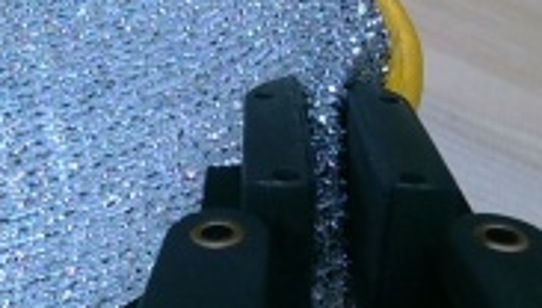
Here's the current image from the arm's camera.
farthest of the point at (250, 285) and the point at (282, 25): The point at (282, 25)
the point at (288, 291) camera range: 8.2 centimeters
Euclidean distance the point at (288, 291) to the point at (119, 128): 5.2 centimeters
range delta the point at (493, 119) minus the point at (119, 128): 13.8 centimeters
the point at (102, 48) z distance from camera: 12.6 centimeters
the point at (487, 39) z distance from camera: 27.2 centimeters
